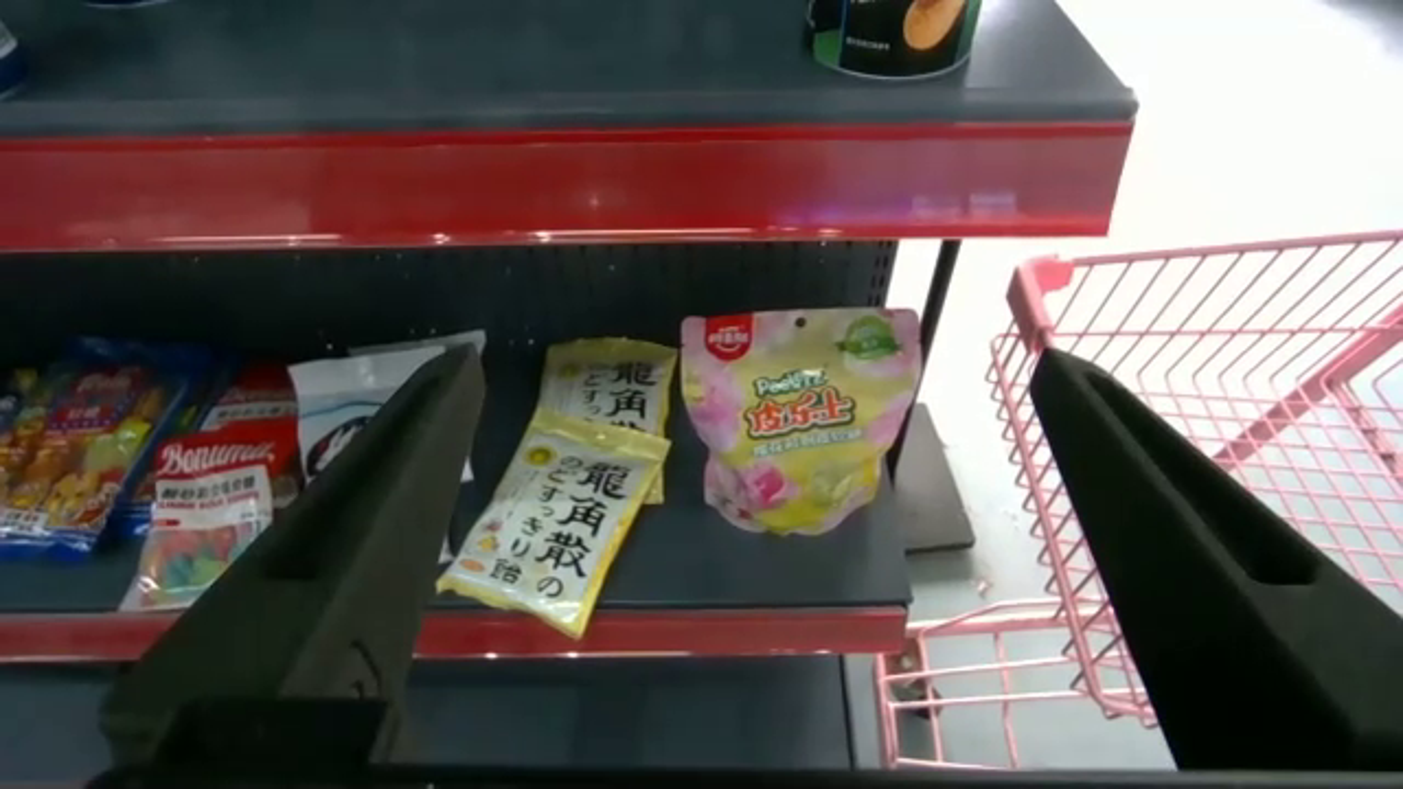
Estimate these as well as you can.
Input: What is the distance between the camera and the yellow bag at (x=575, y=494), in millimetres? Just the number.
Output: 614
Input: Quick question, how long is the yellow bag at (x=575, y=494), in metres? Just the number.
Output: 0.181
